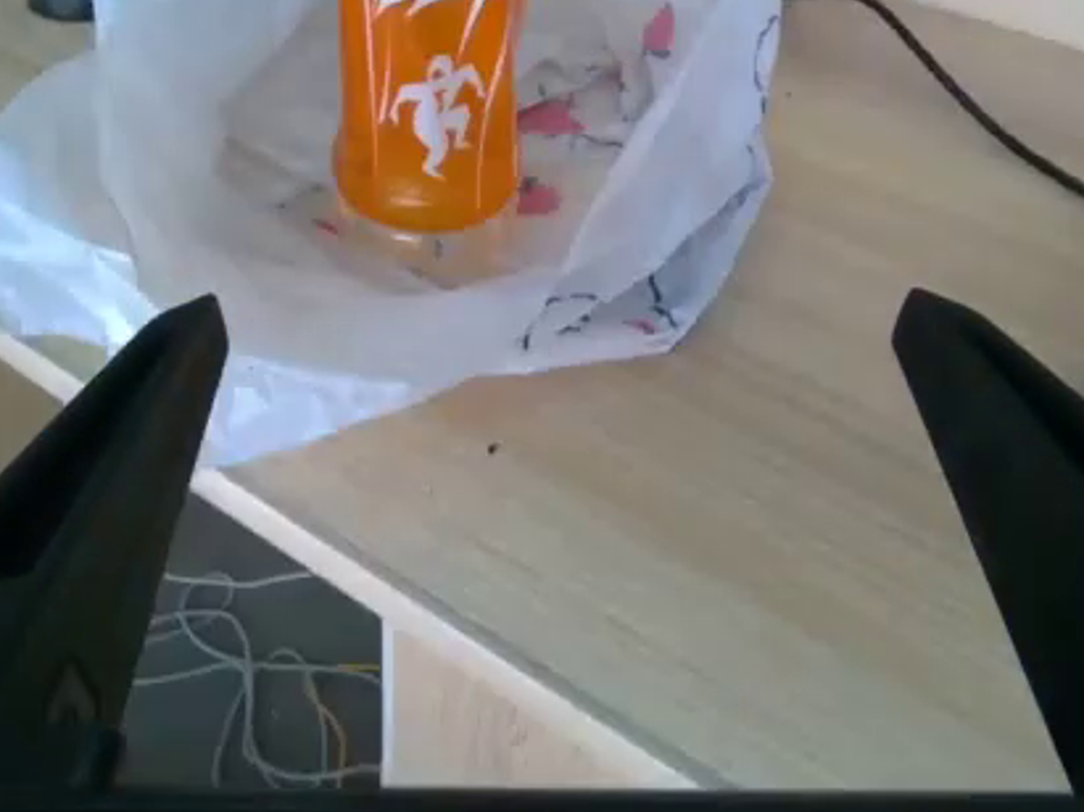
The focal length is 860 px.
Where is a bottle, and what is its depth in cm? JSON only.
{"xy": [428, 40], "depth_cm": 25.6}
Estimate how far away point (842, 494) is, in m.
0.29
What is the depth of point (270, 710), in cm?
114.5
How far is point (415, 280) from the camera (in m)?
0.31
